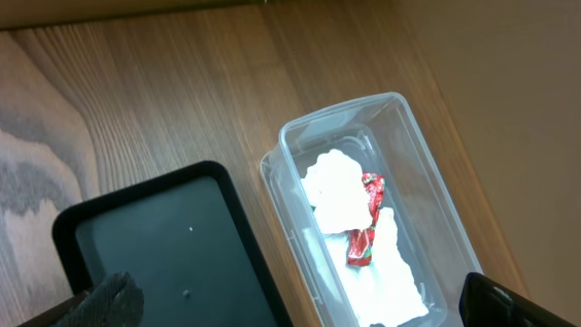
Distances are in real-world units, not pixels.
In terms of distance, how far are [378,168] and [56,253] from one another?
42.4 cm

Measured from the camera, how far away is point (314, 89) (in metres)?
0.520

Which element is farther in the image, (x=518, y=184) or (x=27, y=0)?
(x=518, y=184)

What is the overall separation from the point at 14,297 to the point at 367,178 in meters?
0.430

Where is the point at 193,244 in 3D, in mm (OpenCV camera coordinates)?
(-117, 98, 405)

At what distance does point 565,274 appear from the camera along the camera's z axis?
48.6 cm

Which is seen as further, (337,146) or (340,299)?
(337,146)

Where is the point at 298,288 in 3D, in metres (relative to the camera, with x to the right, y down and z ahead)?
(0.010, 0.163, 0.432)

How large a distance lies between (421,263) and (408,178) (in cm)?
13.1

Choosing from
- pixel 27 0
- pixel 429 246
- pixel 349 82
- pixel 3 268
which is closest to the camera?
pixel 3 268

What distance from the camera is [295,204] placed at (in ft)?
1.371

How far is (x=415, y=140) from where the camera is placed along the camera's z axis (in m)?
0.433

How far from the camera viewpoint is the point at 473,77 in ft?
1.764

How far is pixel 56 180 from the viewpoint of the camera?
0.381 m

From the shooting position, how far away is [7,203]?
14.23 inches

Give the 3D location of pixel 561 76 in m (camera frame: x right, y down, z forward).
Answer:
(0.354, -0.113, 0.423)

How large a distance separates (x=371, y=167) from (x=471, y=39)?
0.856 feet

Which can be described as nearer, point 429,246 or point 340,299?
point 340,299

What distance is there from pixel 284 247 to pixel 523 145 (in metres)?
0.390

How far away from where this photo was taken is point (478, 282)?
0.276ft

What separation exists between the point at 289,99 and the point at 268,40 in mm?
99

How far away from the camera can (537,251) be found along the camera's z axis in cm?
51.6

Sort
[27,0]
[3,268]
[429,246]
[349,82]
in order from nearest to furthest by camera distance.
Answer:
1. [3,268]
2. [27,0]
3. [429,246]
4. [349,82]
